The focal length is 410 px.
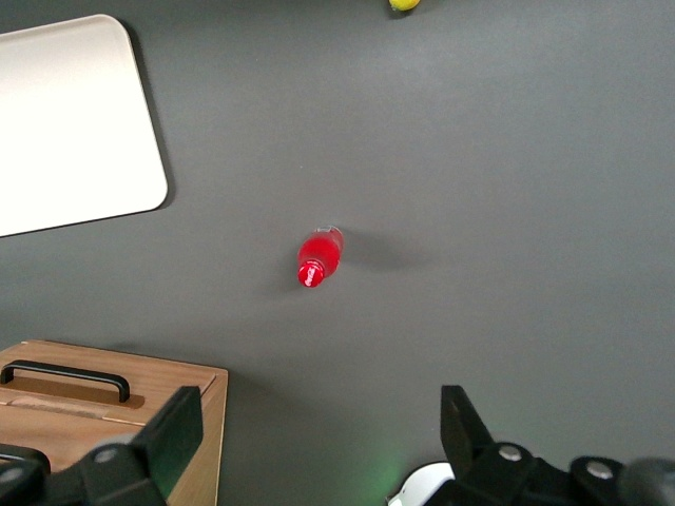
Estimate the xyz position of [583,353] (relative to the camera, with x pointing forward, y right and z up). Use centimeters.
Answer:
(64.0, 38.4, -15.9)

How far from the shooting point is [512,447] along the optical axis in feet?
0.312

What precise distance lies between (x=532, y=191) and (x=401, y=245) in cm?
20.5

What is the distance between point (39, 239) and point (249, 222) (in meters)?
0.326

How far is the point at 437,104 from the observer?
0.566 m

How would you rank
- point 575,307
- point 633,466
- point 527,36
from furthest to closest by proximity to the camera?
point 575,307 > point 527,36 > point 633,466

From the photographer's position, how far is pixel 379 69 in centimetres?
55.7

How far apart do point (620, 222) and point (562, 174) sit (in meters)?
0.117

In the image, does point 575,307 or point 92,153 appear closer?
point 92,153

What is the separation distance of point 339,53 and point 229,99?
0.165 metres

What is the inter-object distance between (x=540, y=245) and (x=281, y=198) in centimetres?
39.2

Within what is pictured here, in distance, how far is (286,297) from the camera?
62.8cm

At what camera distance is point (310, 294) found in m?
0.627

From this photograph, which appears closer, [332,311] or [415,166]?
[415,166]

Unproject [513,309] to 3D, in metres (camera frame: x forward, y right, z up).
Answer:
(0.627, 0.264, -0.086)

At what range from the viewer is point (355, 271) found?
0.618 m

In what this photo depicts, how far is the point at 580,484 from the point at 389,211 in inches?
20.62

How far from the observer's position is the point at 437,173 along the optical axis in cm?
58.5

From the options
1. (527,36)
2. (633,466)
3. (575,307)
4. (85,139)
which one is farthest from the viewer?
(575,307)

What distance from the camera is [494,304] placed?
0.625 metres

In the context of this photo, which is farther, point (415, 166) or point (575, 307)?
point (575, 307)

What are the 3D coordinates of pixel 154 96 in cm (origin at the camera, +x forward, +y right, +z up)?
(56.9, -26.5, 22.2)

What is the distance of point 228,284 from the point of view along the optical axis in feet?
2.051
